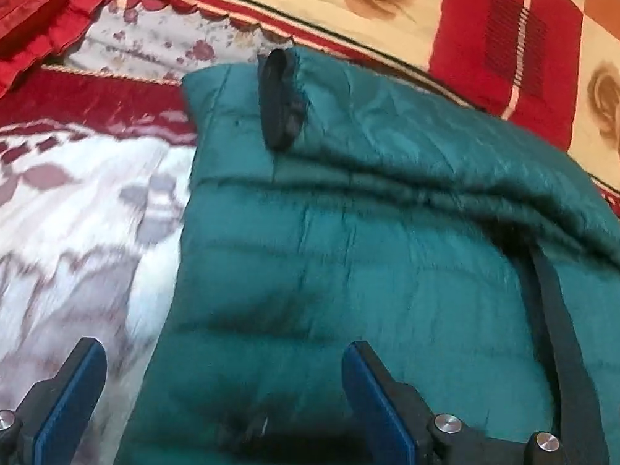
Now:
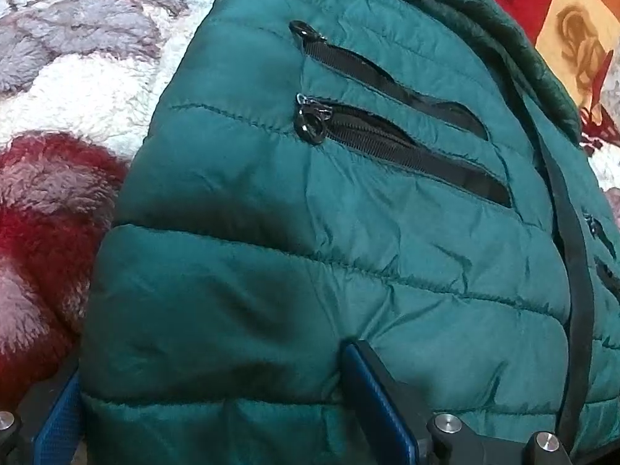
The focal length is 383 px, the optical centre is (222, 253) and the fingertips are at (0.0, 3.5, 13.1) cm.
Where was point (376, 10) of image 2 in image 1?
[372, 271]
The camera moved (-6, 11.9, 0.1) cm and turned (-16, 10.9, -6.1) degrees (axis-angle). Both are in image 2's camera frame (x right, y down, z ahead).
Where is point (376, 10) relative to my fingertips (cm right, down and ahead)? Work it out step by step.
In image 1: (372, 271)
Lens distortion: too large to triangulate
Depth ≈ 17.8 cm
Right of the camera ≈ 9.0 cm
Down from the camera ≈ -14.3 cm
From the fingertips = (right, down, depth) − fingertips = (9.0, -14.3, 17.8) − (0.0, 3.5, 13.1) = (9.0, -17.8, 4.7) cm
Between the fingers? no
